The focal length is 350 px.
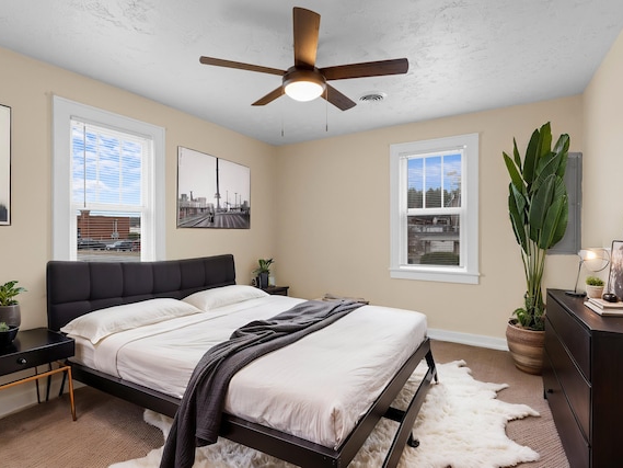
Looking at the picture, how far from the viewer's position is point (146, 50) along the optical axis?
265cm

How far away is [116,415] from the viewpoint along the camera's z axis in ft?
8.32

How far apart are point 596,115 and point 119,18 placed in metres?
3.94

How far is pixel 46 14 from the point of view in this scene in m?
2.21

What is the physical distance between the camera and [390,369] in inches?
82.1

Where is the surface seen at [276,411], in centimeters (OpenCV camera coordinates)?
(-17, 84, 164)

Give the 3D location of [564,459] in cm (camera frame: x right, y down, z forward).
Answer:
(151, 135, 210)

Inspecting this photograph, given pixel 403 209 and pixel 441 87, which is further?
pixel 403 209

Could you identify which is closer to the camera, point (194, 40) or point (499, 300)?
point (194, 40)

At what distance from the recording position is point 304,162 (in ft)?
17.4

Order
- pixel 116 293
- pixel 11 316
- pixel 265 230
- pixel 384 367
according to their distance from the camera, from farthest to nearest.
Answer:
pixel 265 230
pixel 116 293
pixel 11 316
pixel 384 367

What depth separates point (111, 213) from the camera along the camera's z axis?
3357 millimetres

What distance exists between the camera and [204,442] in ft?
5.70

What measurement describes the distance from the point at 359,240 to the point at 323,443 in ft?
11.5

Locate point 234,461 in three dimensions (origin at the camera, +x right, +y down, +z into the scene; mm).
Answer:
(-444, 1315, 1987)

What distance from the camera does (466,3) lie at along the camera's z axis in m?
2.17

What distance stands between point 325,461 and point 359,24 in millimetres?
2562

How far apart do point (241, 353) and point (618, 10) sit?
3.17 meters

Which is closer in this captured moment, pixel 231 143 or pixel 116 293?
pixel 116 293

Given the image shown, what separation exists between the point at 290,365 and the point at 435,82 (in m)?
2.84

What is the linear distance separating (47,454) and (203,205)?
2.76 m

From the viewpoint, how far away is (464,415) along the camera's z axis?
2.53 meters

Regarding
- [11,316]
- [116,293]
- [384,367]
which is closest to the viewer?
[384,367]
